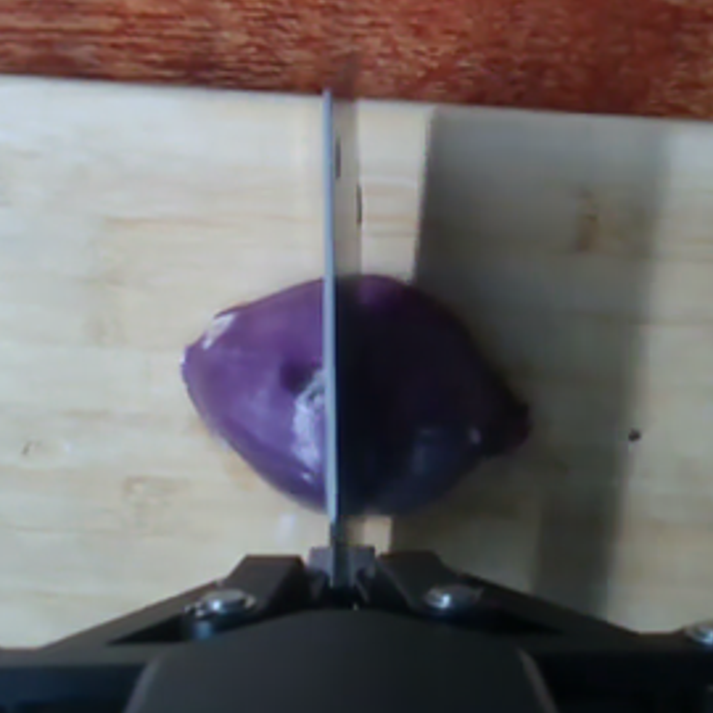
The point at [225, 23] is 0 inches above the table.
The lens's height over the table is 14 inches.
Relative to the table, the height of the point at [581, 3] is 0 inches.
